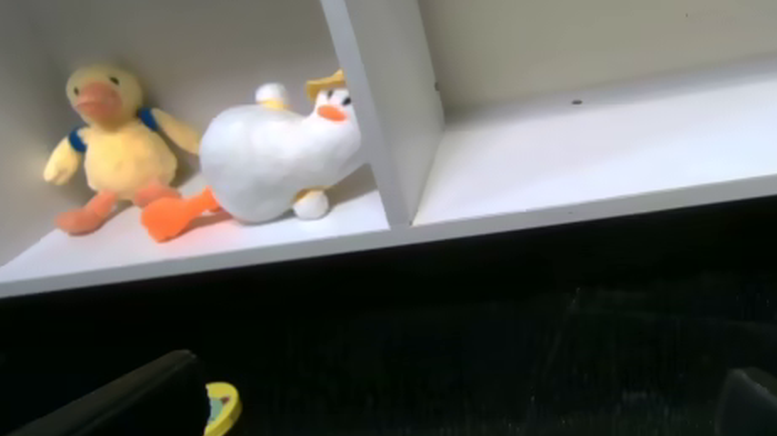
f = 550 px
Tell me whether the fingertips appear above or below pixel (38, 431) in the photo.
Above.

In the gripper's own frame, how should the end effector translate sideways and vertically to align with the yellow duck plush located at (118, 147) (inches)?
10.9 in left, then 3.7 in down.

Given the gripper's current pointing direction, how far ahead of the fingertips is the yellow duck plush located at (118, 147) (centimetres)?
Approximately 31.3 cm.

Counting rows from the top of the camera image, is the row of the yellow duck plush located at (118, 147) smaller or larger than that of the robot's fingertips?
Smaller.

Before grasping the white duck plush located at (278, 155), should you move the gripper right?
Nope.

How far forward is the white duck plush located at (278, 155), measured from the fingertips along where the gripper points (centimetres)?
Approximately 23.1 cm.

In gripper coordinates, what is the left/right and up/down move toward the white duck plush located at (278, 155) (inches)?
4.7 in left, then 2.5 in down.

